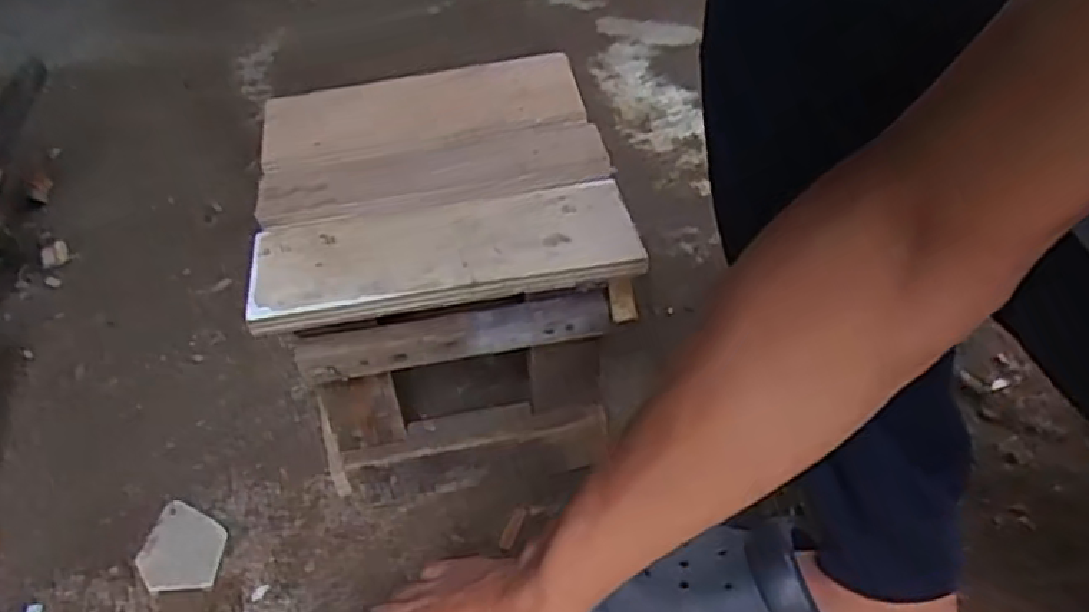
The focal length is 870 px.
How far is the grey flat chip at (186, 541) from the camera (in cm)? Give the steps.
Edges: (197, 509), (150, 592)
Physical size ≈ 8.5 cm
Apparent size = √((197 − 150)² + (592 − 509)²) = 95 px
Distance = focal length × physical size / apparent size = 870 × 8.5 / 95 = 77.8 cm
